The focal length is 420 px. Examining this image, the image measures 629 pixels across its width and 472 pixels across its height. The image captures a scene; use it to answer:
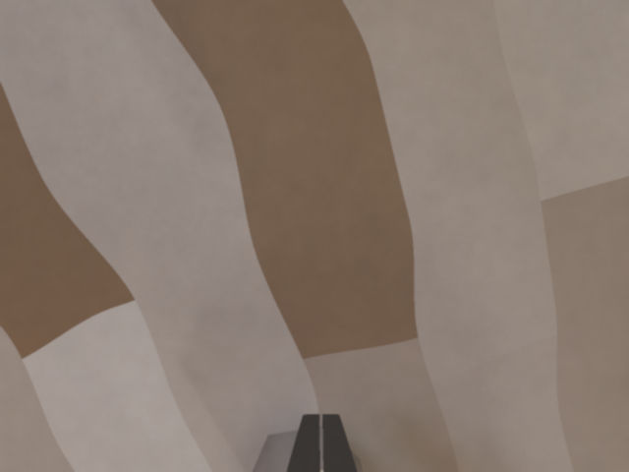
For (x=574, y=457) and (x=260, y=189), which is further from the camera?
(x=574, y=457)

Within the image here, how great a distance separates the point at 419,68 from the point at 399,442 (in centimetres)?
13.6

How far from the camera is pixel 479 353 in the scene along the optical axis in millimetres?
155

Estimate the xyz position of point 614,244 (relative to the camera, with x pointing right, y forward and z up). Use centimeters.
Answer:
(10.4, 14.5, -0.3)

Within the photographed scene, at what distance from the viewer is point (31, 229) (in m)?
0.131

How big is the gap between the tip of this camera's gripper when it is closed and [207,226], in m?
0.069

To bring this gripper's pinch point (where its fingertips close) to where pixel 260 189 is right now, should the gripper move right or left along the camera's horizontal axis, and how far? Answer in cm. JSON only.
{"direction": "left", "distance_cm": 1.9}

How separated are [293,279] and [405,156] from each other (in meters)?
0.054

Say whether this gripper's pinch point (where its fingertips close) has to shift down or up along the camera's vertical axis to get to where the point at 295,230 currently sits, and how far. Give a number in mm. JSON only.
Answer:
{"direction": "up", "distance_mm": 57}

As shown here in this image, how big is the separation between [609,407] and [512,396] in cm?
4.1

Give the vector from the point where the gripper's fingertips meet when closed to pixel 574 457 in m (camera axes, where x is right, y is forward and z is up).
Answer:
(0.105, 0.047, -0.036)

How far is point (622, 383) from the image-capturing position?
0.163 meters

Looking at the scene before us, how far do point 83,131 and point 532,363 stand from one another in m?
0.173

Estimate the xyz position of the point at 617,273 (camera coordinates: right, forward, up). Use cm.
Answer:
(10.7, 14.9, -1.3)

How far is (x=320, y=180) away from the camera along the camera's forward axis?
13.3cm

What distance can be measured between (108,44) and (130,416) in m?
0.125

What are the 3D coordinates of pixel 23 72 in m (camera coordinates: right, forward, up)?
(-0.082, 0.118, 0.046)

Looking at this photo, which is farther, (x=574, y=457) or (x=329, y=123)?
(x=574, y=457)

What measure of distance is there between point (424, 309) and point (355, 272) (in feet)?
0.094

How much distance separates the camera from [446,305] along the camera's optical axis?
14.8 cm

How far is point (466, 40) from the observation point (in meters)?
0.123

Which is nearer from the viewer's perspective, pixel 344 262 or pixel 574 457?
pixel 344 262

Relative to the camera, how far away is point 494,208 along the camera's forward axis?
139 millimetres

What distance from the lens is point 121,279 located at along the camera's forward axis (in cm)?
13.8

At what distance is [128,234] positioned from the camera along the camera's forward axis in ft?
0.439
